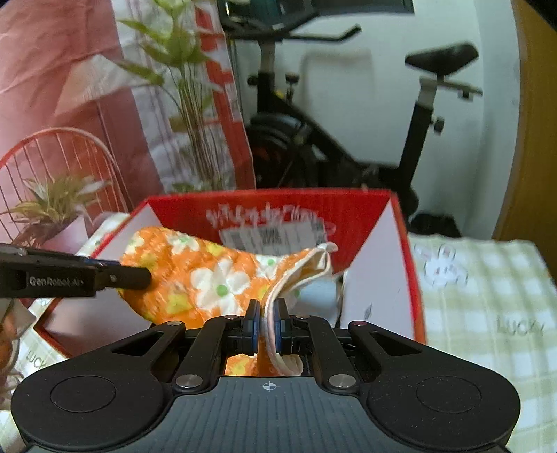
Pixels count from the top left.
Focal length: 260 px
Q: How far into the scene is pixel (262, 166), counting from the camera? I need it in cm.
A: 109.7 centimetres
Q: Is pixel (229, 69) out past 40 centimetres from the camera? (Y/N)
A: Y
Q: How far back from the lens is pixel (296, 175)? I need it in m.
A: 1.049 metres
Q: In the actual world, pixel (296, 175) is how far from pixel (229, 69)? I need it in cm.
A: 51.0 centimetres
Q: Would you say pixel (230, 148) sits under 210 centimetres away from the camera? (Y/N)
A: Y
